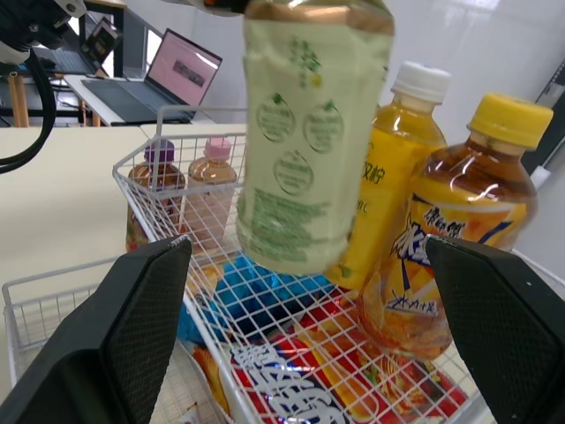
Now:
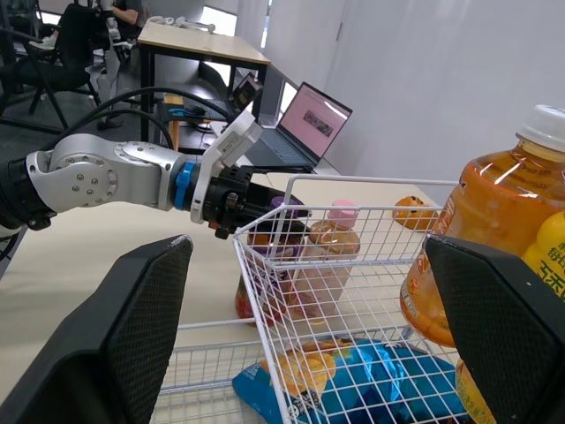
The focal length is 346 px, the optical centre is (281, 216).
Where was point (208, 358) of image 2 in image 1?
hidden
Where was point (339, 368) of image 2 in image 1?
[229, 273]
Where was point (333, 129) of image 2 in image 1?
[205, 79]
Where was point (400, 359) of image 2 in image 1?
hidden
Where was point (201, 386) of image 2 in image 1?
hidden
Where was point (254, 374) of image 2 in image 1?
hidden
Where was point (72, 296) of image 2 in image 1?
out of view
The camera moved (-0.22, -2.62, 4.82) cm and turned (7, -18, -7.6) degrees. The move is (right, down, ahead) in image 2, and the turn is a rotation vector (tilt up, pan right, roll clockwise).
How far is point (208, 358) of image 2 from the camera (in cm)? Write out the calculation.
Same point in image 1: hidden, so can't triangulate
Estimated depth ≈ 35.8 cm
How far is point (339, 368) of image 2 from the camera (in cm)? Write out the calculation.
Same point in image 1: (229, 273)
Lens distortion: small
Without the rotation = (229, 273) rotated by (-7, 18, 7.6) degrees = (328, 317)
Parallax in y = 317 - 368 = -51 px
Pixels from centre = 317 - 216 = 101 px
Depth = (focal length × move down - pixels from centre × move ahead) / parallax = (346 × (-2.62) - 101 × 4.82) / (-51) = (-906.52 - 486.82) / (-51) = -1393.34 / (-51) = 27.3 cm
